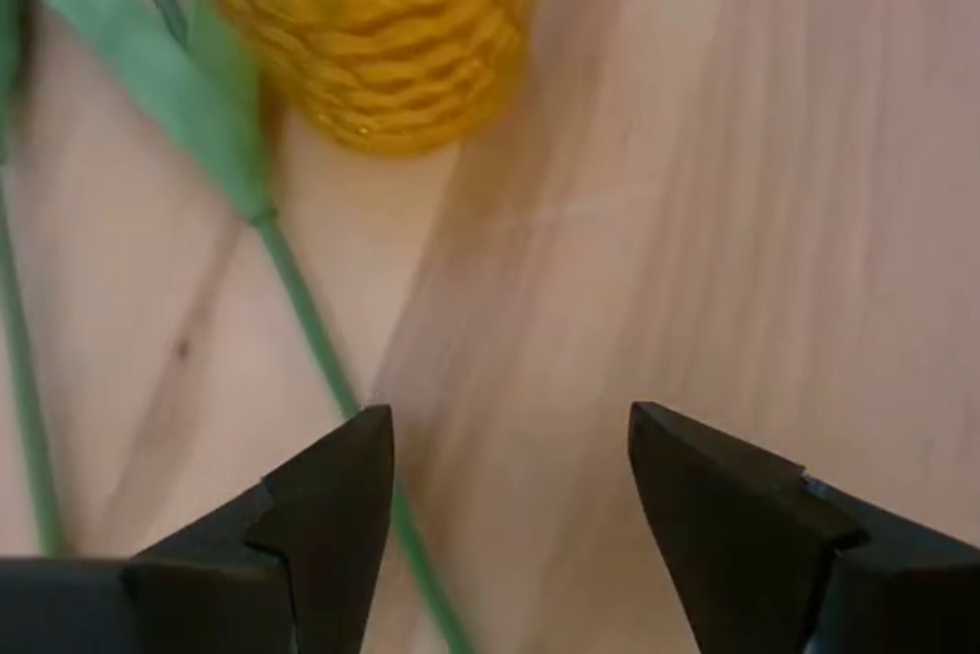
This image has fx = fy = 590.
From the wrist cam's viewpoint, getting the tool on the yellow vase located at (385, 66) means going up.
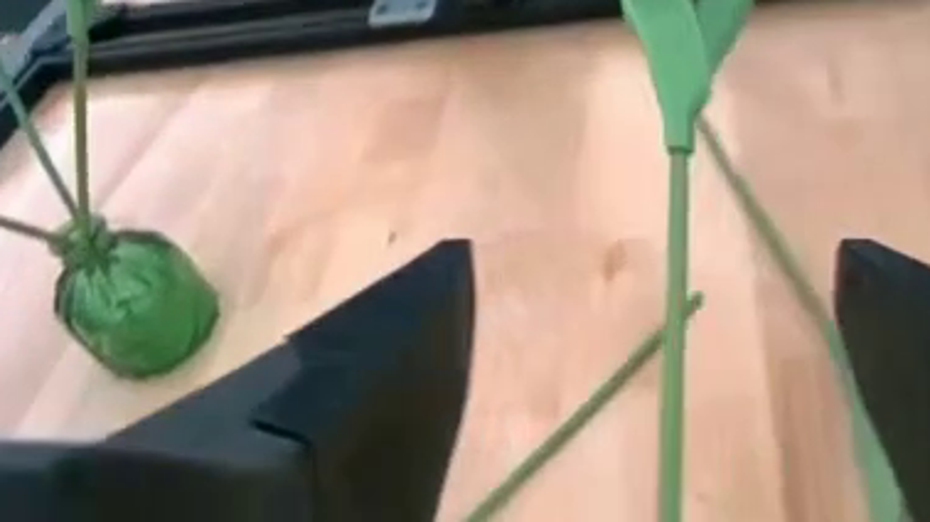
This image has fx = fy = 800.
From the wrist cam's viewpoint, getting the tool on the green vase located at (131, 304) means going down.
